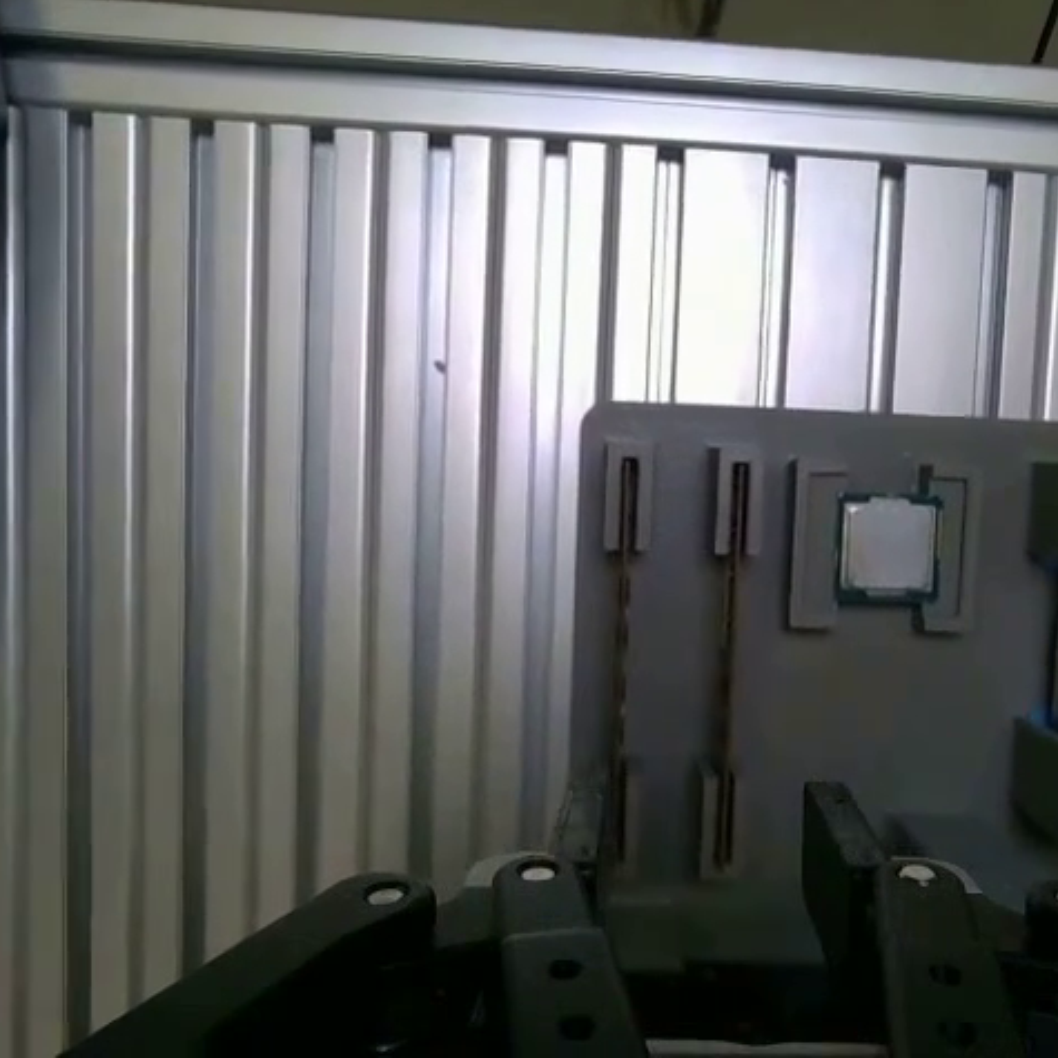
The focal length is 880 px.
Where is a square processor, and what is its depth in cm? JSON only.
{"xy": [889, 533], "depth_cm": 29.8}
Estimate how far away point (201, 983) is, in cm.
8.4
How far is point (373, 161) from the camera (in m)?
0.299
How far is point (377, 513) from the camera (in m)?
0.307
